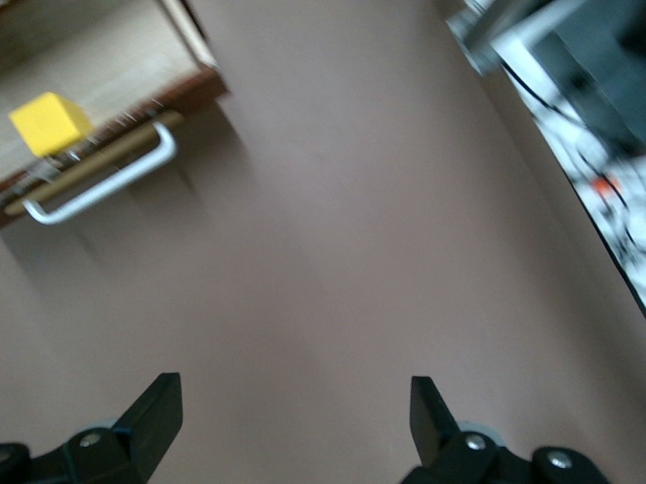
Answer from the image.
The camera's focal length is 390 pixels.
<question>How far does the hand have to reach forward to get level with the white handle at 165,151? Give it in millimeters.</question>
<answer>In the gripper's forward direction, the gap from the tips to the white handle at 165,151 measures 259 mm.</answer>
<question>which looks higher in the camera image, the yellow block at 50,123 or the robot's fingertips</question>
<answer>In the camera image, the yellow block at 50,123 appears higher than the robot's fingertips.</answer>
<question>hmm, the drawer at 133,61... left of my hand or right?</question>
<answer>To bring the tool in line with the drawer at 133,61, nudge it left.</answer>
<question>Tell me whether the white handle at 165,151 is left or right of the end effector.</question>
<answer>In this image, the white handle at 165,151 sits on the gripper's left.</answer>
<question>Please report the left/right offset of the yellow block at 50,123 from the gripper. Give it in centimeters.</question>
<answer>The lateral move that lines the hand up with the yellow block at 50,123 is 26.2 cm left.</answer>
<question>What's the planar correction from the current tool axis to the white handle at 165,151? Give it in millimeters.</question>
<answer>The sideways and vertical offset from the gripper's axis to the white handle at 165,151 is 154 mm left and 127 mm up.</answer>
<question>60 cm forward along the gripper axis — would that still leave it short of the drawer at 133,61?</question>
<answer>No.</answer>
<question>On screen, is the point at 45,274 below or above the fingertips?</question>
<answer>In the picture, the point at 45,274 is above the fingertips.</answer>
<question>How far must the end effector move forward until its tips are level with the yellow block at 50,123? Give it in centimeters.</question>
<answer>Looking down the gripper's axis, the fingertips are behind the yellow block at 50,123 by 24.5 cm.</answer>
